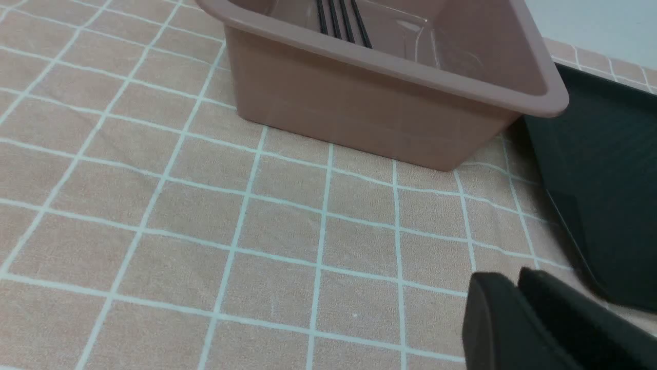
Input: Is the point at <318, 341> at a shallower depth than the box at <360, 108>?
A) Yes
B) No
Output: A
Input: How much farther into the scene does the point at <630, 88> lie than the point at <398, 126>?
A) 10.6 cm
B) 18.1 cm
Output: B
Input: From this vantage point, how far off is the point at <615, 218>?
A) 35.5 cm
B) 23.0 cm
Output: A
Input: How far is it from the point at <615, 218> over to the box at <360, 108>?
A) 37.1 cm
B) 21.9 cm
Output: B
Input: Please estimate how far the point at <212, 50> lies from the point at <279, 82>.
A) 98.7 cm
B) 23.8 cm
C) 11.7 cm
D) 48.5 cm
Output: C
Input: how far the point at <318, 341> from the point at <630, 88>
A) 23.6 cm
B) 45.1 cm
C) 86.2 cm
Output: B
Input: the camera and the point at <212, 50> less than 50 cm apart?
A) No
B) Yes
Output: B
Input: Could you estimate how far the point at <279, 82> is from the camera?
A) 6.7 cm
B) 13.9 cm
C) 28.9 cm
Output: C
